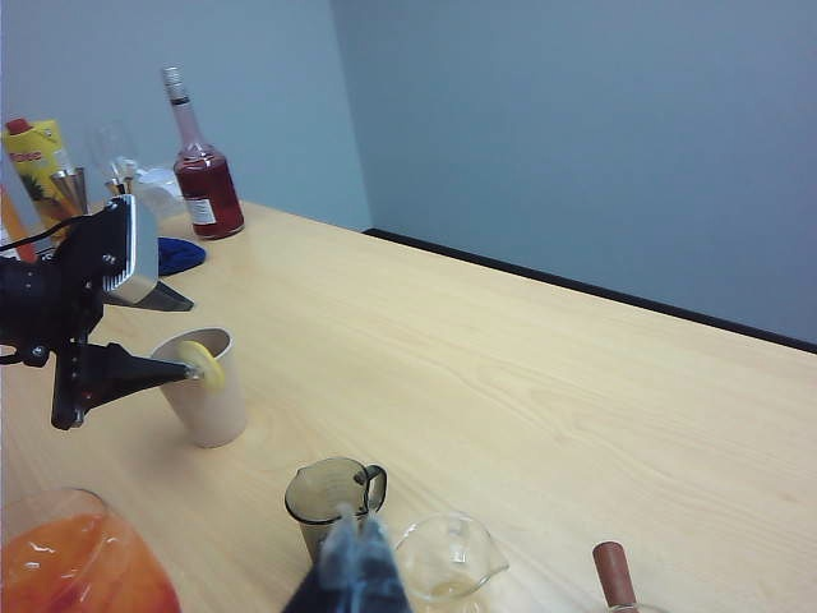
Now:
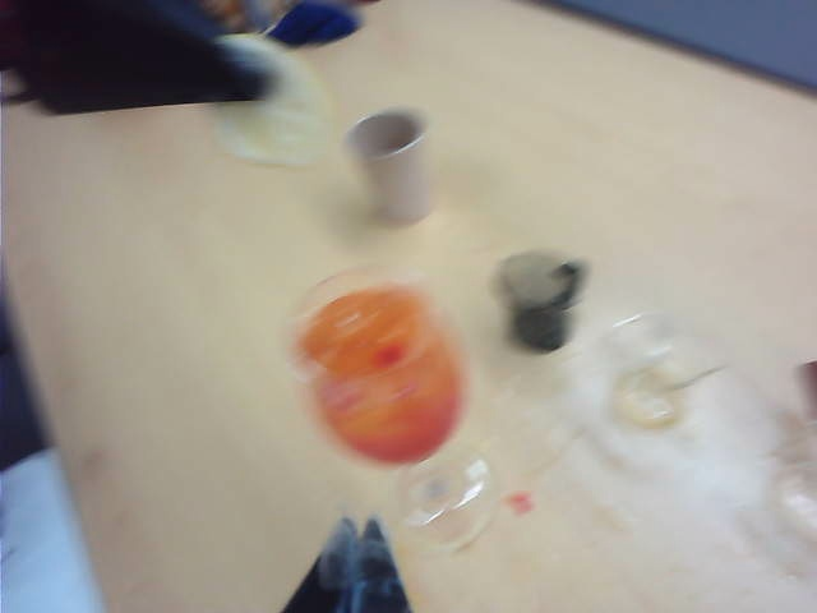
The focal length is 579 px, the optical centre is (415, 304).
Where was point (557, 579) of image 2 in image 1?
out of view
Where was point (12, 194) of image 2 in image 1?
out of view
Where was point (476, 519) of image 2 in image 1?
out of view
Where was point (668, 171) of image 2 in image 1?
[470, 376]
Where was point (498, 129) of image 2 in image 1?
[319, 346]
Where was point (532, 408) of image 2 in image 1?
out of view
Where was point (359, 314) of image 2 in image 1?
[38, 550]
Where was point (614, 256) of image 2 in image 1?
[420, 461]
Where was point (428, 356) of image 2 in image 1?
[100, 595]
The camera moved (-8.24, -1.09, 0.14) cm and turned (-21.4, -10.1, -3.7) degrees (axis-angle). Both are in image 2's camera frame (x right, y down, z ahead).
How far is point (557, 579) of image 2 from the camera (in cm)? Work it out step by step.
In image 1: out of view, so can't triangulate
Depth by eye: about 35.5 cm
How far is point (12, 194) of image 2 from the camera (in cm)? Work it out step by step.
In image 1: out of view, so can't triangulate
Depth by eye: about 77.4 cm
